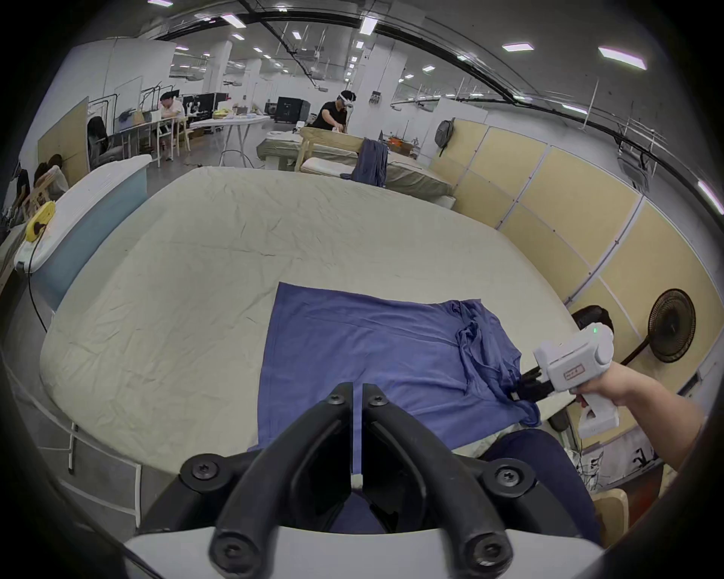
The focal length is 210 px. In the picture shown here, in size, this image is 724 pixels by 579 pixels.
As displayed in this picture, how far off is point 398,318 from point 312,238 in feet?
1.035

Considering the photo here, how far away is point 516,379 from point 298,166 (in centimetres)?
152.6

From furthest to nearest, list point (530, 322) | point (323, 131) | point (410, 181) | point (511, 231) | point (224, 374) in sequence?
point (410, 181)
point (511, 231)
point (323, 131)
point (530, 322)
point (224, 374)

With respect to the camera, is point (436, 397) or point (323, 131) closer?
point (436, 397)

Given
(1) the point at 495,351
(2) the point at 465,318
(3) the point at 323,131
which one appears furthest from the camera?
(3) the point at 323,131

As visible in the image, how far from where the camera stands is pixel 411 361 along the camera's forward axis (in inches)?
14.72

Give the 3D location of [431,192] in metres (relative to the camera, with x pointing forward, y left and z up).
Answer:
(2.083, -0.753, 1.058)

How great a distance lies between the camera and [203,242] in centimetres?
43.7

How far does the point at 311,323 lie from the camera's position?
0.379 m

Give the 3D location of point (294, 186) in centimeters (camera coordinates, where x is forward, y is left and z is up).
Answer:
(79.9, 28.2, 43.7)

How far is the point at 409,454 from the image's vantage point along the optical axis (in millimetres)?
61

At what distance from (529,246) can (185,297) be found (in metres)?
2.054

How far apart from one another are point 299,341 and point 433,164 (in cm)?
353.3

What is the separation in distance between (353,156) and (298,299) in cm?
187.3

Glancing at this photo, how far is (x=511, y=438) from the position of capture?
274mm

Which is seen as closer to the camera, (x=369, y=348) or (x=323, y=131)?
(x=369, y=348)

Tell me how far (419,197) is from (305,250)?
2009mm

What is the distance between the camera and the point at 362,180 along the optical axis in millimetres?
1115

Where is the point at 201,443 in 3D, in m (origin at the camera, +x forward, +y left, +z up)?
(0.185, 0.217, -0.206)

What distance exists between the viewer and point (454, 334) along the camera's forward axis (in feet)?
1.467

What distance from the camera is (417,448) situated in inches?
2.41

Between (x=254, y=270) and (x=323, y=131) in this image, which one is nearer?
(x=254, y=270)

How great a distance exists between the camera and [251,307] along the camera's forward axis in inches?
14.34
